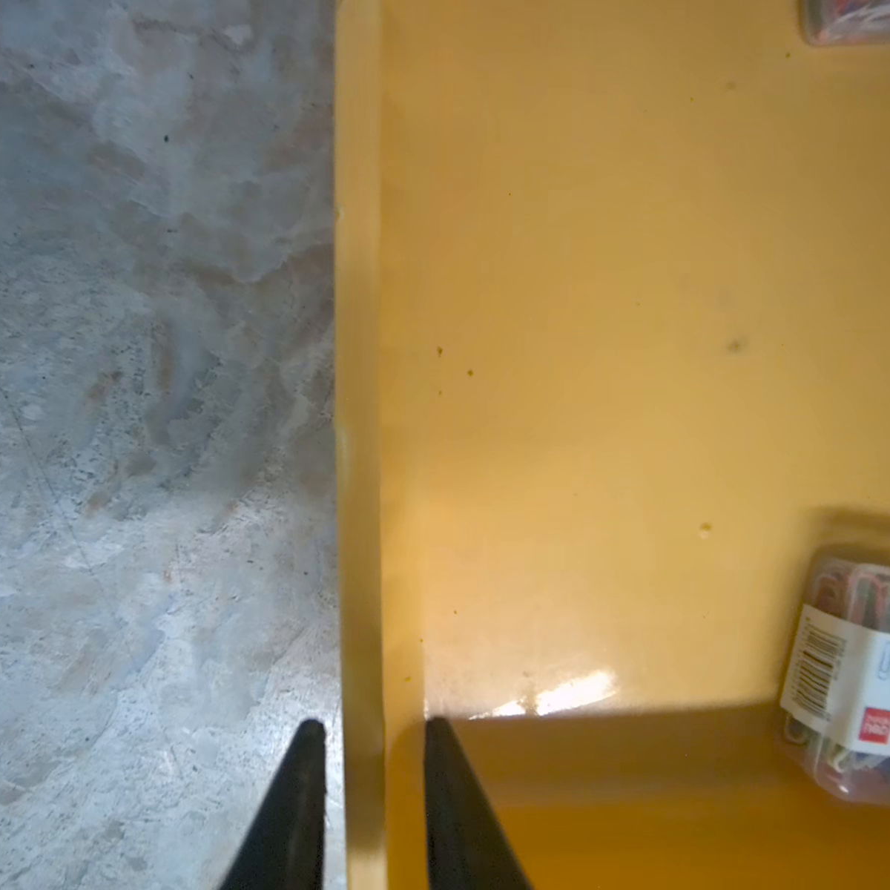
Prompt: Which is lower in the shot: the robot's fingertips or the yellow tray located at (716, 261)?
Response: the robot's fingertips

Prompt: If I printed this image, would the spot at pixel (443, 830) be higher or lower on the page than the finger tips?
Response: lower

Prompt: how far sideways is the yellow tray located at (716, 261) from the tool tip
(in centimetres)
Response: right: 10.9 cm

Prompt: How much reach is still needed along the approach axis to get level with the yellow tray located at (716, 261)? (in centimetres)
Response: 10.5 cm

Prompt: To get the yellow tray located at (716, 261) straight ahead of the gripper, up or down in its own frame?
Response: up

